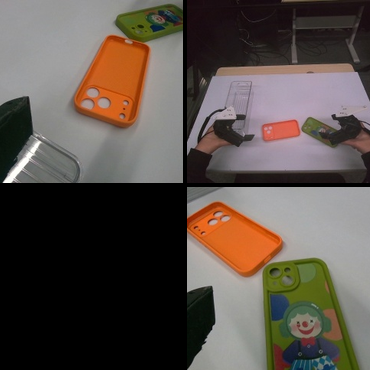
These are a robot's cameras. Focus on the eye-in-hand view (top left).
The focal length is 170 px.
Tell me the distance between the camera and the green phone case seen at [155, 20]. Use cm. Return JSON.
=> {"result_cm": 31.1}
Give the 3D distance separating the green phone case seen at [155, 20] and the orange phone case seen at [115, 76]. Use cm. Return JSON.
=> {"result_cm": 16.1}
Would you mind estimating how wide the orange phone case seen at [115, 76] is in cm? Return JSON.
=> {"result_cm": 7.6}
